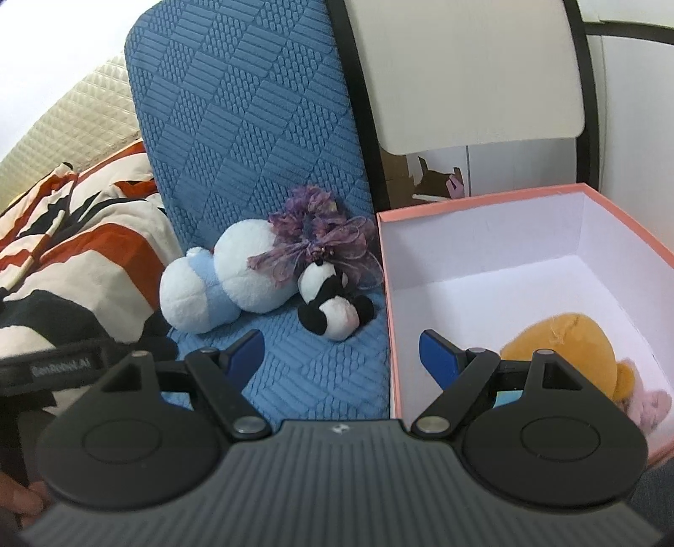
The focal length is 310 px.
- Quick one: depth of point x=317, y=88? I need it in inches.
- approximately 13.9in
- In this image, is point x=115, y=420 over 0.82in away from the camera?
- yes
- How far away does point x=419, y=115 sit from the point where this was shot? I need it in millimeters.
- approximately 330mm
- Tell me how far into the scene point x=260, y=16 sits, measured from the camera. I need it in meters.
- approximately 0.316m
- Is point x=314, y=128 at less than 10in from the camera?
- no
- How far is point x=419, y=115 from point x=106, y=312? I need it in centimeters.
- approximately 52.0cm
